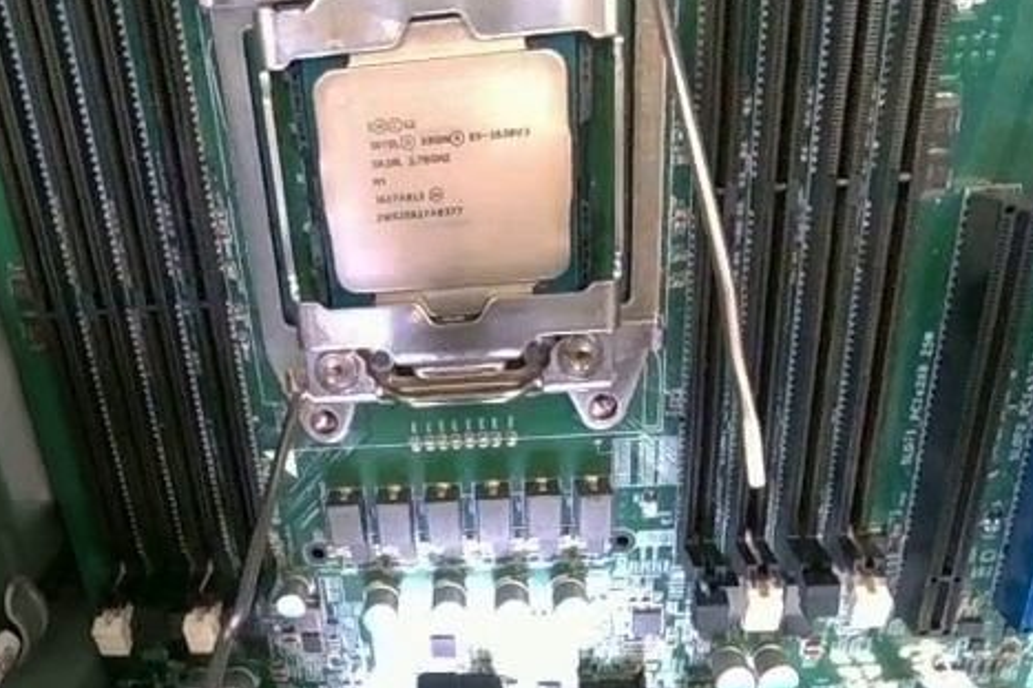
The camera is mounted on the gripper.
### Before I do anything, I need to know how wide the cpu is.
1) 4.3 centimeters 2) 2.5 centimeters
1

